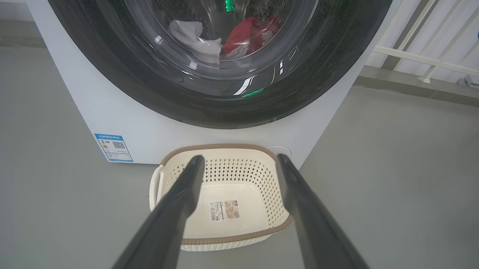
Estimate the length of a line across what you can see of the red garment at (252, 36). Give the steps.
Real size ~ 6.9 cm
Edge pixels: (239, 23), (261, 46)
Size in the image = sqrt((261 - 239)**2 + (46 - 23)**2) = 32 px
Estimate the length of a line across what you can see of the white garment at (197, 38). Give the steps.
Real size ~ 11.5 cm
Edge pixels: (175, 20), (219, 56)
Size in the image = sqrt((219 - 175)**2 + (56 - 20)**2) = 57 px
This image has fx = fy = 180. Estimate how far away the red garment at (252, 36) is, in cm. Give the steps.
Depth = focal length * real size / size in the image = 180 * 6.9 / 32 = 38.8 cm
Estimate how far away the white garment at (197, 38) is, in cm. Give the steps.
Depth = focal length * real size / size in the image = 180 * 11.5 / 57 = 36.3 cm
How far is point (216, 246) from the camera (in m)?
0.344
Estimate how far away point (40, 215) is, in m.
0.418
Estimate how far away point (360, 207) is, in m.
0.569
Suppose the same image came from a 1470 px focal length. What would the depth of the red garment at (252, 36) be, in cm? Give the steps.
Depth = focal length * real size / size in the image = 1470 * 6.9 / 32 = 317.0 cm
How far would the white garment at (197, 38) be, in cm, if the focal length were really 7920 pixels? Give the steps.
Depth = focal length * real size / size in the image = 7920 * 11.5 / 57 = 1597.9 cm
